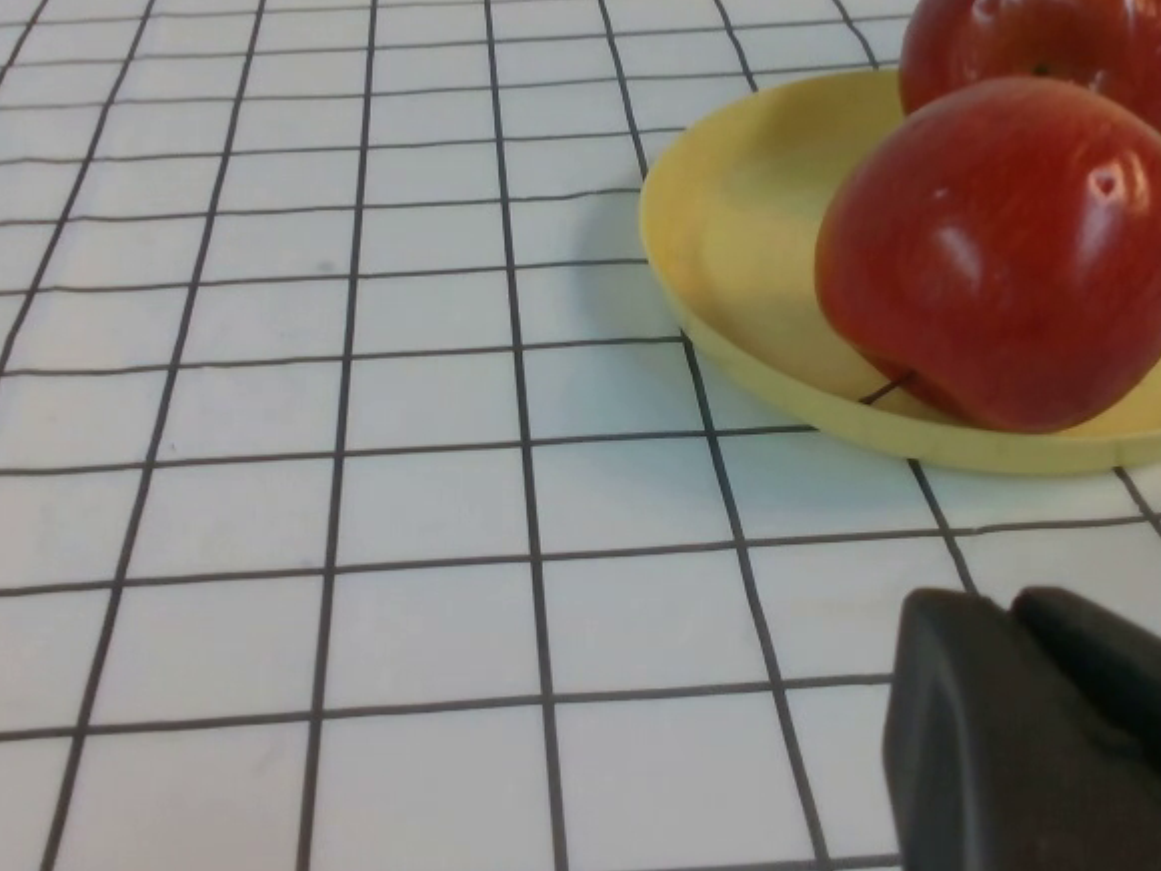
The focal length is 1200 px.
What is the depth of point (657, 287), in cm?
34.8
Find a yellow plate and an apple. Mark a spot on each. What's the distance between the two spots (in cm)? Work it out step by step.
Yellow plate: at (737, 197), depth ~ 37.5 cm
Apple: at (995, 249), depth ~ 24.7 cm
Offset in the image plane ~ 4.6 cm
Depth offset = 37.5 - 24.7 = 12.8 cm
Straight-line distance = sqrt(offset in the image plane**2 + depth offset**2) = sqrt(4.6**2 + 12.8**2) = 13.6 cm
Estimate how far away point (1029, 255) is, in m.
0.245
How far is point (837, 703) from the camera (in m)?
0.243
